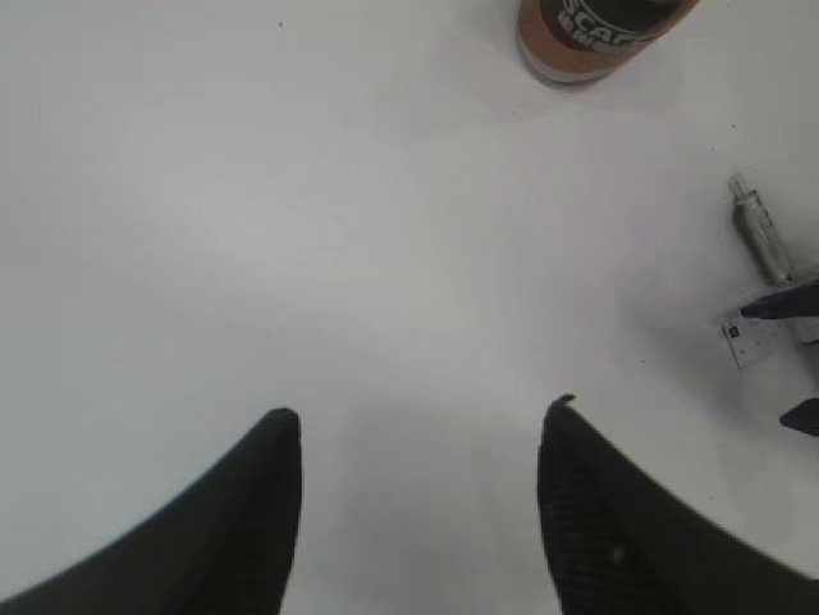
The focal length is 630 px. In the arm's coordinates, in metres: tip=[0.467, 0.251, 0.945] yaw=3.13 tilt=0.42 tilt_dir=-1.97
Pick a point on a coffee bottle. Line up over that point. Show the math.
Coffee bottle: at (576, 41)
Spot straight below the gripper: (353, 359)
Gap right in the picture ≈ 0.089 m
Gap up in the picture ≈ 0.138 m
Picture right, in the arm's axes = (cos(yaw), sin(yaw)) = (cos(3.13), sin(3.13)) = (-1.000, 0.012)
Picture up, in the arm's axes = (-sin(yaw), cos(yaw)) = (-0.012, -1.000)
Move = gap right * picture right + gap up * picture up = 0.089 * (-1.000, 0.012) + 0.138 * (-0.012, -1.000) = (-0.091, -0.137) m
New position = tip + move = (0.467, 0.251) + (-0.091, -0.137) = (0.376, 0.114) m
Distance to move = sqrt((-0.091)^2 + (-0.137)^2) = 0.164 m
Lined up to begin with (within 0.02 m)? 0.164 >= 0.02, so no
